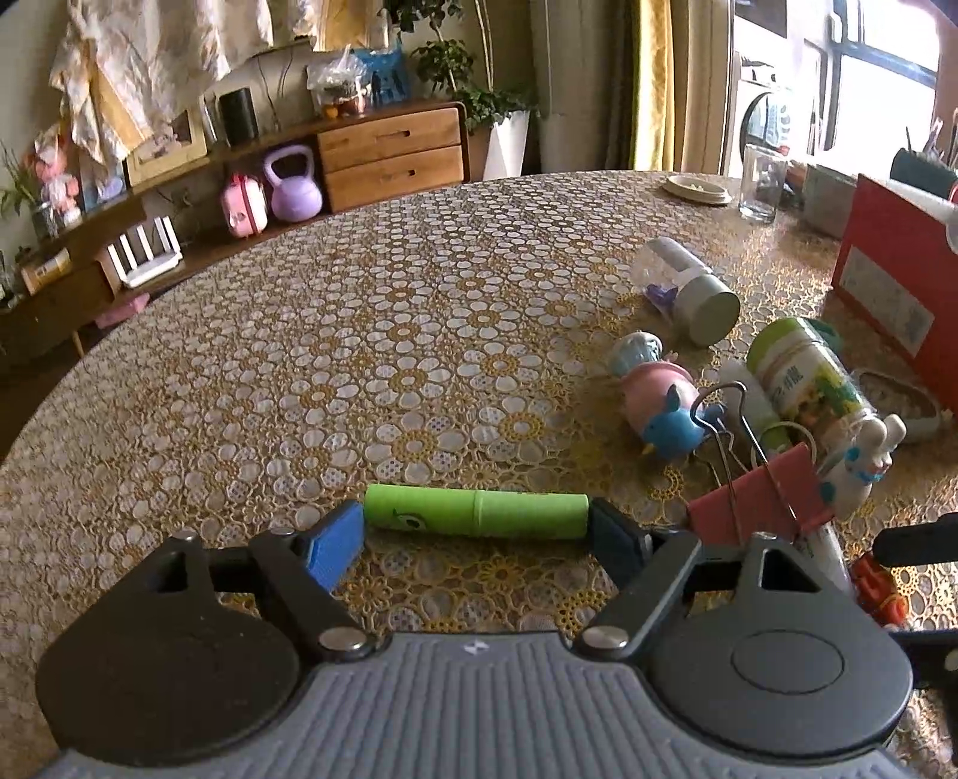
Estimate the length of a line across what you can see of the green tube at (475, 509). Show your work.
Physical size ≈ 1.7 cm
Endpoints: (474, 538), (477, 490)
Size in the image = √((477 − 474)² + (538 − 490)²) = 48 px
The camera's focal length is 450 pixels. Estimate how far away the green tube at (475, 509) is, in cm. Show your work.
Distance from the camera = focal length × physical size ÷ size in the image = 450 × 1.7 ÷ 48 = 15.9 cm
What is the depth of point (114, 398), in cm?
24.3
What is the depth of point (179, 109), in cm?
107.4
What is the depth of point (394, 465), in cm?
19.1
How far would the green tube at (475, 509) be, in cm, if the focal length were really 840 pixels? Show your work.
Distance from the camera = focal length × physical size ÷ size in the image = 840 × 1.7 ÷ 48 = 29.8 cm
